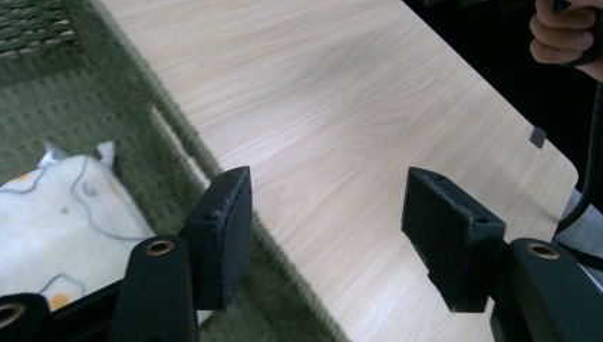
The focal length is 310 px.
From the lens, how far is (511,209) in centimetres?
39.3

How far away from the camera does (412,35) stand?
1.663 feet

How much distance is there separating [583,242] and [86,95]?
69.33 inches

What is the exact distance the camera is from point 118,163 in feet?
0.843

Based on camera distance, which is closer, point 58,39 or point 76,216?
point 76,216

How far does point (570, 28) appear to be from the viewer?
9.62 inches

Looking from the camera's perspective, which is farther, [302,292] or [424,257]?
[302,292]

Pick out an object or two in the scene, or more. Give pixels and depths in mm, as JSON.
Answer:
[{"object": "cloth", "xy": [61, 214], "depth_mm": 207}]

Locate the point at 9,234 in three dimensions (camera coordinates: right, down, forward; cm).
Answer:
(-18.1, 4.0, 19.2)

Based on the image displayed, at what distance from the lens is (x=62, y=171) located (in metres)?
0.211

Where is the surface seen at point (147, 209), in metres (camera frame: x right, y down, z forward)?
(-0.123, 0.030, 0.248)

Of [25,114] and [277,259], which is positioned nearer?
[277,259]

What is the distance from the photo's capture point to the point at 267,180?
0.984ft

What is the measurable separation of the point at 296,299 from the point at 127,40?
0.555 feet

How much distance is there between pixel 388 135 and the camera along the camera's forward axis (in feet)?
1.253

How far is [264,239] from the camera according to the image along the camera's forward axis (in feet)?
0.497

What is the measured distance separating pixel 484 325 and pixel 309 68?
1.116ft

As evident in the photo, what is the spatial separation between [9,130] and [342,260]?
29.3cm
